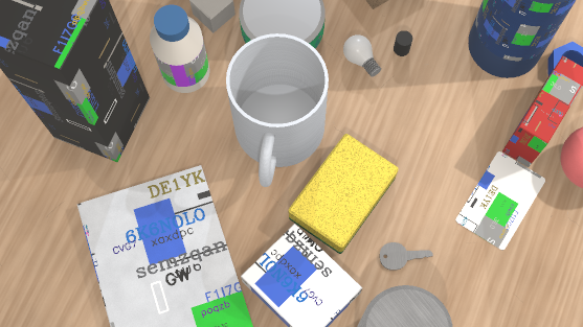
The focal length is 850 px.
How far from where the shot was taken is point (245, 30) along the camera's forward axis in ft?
2.743

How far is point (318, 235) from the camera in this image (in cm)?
78.5

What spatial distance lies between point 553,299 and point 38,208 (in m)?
0.491

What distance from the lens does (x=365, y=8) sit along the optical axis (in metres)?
0.879

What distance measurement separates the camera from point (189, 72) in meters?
0.809

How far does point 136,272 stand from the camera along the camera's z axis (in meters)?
0.782

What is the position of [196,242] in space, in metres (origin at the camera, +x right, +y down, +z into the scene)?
(-0.088, 0.074, 0.790)

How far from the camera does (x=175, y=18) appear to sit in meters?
0.757

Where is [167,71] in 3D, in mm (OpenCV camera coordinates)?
(-116, -87, 808)

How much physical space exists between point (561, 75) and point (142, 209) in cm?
40.9

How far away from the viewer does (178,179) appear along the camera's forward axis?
2.659 ft

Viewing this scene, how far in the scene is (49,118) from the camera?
2.532ft

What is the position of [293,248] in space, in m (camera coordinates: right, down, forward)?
(0.002, 0.077, 0.769)

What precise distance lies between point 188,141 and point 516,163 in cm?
32.1

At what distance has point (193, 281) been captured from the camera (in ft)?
2.554
